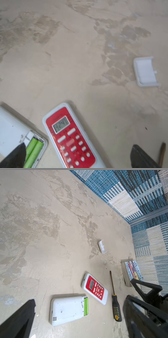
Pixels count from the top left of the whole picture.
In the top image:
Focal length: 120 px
The real-world width of the cover at pixel (146, 72) is close to 3.9 centimetres.
The estimate for the length of the cover at pixel (146, 72) is 5.6 centimetres.
Between the tabletop at pixel (75, 32) and the red remote at pixel (71, 142), the greater distance from the camera belongs to the tabletop.
